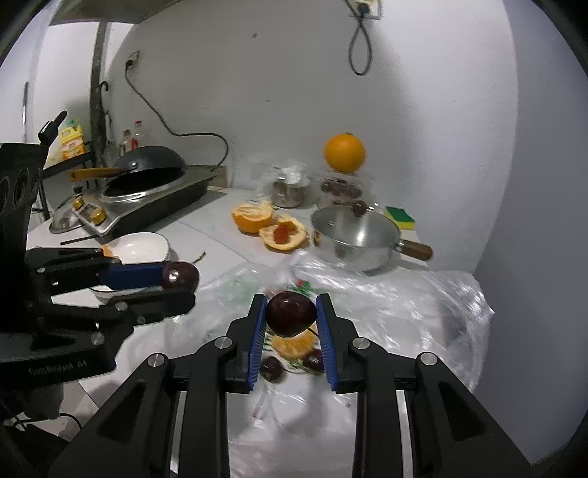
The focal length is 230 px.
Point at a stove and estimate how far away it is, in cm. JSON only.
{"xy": [135, 199], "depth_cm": 43.6}
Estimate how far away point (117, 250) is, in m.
0.364
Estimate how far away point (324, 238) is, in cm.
38.6
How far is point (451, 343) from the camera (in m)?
0.162
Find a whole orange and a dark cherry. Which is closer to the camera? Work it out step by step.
Whole orange: pixel (344, 150), depth ~ 45.1 cm
Dark cherry: pixel (290, 312), depth ~ 11.0 cm
Comparison: 11.0 < 45.1
Closer: dark cherry
